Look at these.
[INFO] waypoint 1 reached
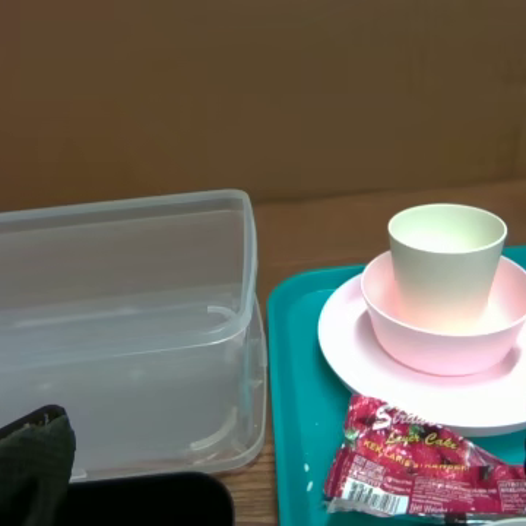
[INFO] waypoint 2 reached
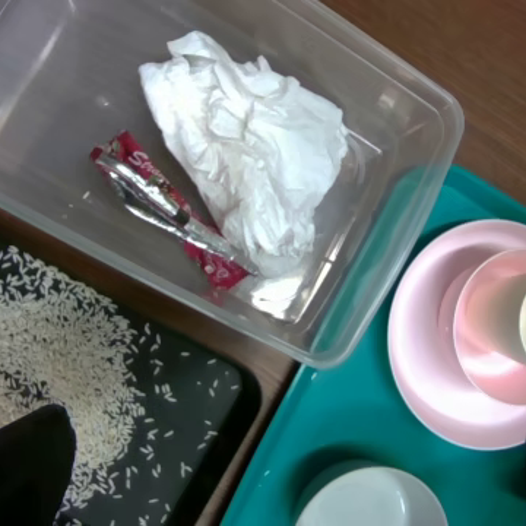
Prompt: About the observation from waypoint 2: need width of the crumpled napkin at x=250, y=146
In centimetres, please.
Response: 14.0 centimeters

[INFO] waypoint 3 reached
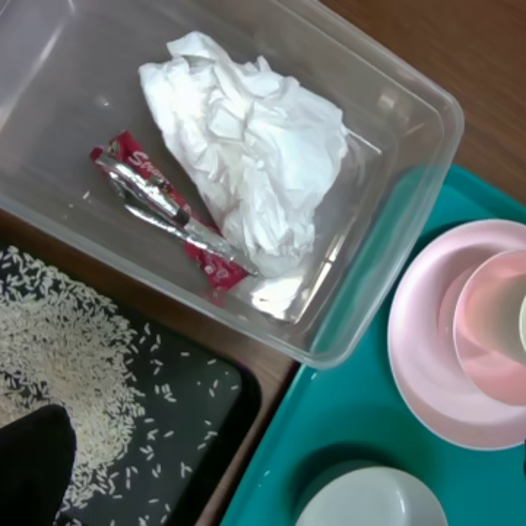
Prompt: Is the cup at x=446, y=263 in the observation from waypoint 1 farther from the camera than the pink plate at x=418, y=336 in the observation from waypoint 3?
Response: No

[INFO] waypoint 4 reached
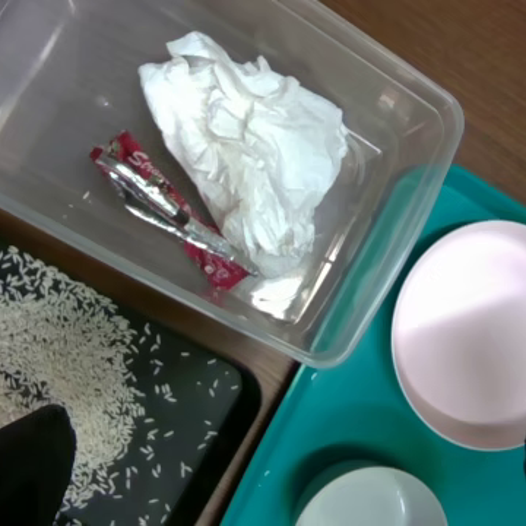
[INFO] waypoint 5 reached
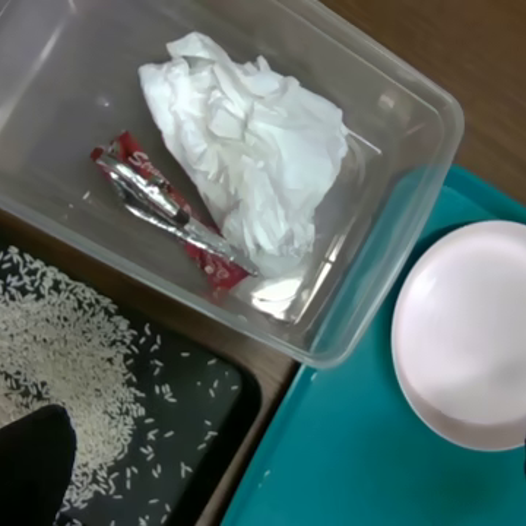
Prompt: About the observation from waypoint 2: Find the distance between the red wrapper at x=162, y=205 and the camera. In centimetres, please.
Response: 30.2 centimeters

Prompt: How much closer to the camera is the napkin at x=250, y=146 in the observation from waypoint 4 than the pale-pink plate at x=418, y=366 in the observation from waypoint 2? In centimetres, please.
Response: 6.3 centimeters

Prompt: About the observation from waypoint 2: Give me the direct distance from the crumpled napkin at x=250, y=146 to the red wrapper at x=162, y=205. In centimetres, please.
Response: 7.0 centimeters

